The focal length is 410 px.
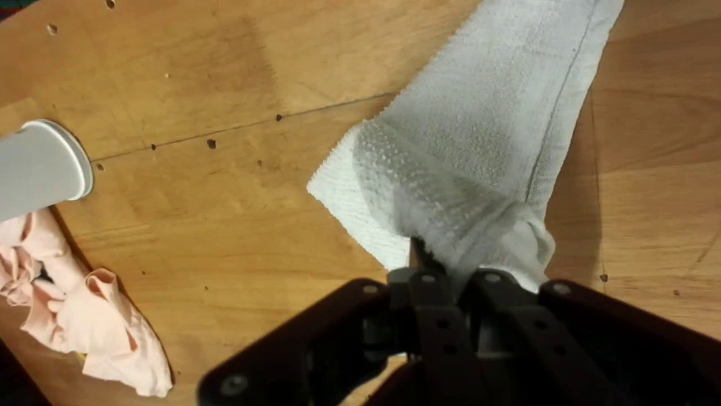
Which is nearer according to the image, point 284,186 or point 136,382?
point 284,186

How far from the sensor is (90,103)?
39.3 centimetres

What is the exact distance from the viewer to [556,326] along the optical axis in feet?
0.320

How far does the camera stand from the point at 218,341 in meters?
0.499

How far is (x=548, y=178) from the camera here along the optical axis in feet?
0.782

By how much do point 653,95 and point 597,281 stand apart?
12.9 cm

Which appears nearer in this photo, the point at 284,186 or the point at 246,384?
the point at 246,384

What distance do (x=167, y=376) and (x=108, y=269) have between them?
0.563 ft

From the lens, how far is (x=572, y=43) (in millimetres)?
222

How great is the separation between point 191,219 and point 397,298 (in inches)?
13.50

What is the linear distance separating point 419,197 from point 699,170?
0.613ft

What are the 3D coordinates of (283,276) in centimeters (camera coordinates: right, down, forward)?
(-7.8, 7.0, 40.5)

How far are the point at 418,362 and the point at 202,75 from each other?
12.28 inches

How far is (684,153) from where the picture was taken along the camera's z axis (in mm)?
236

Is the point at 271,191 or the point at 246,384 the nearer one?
the point at 246,384

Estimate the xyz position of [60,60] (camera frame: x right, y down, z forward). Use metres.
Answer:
(-0.278, -0.134, 0.380)

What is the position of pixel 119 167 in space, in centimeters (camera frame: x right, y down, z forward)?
(-24.6, -3.8, 41.9)

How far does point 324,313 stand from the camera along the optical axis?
0.109 m

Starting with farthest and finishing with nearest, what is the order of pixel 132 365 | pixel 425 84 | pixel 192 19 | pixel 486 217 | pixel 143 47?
1. pixel 132 365
2. pixel 143 47
3. pixel 192 19
4. pixel 425 84
5. pixel 486 217

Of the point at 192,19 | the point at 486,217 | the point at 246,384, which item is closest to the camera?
the point at 246,384

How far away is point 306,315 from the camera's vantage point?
0.108 metres

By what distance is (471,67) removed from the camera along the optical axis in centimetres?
22.5

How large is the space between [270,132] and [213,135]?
0.059m
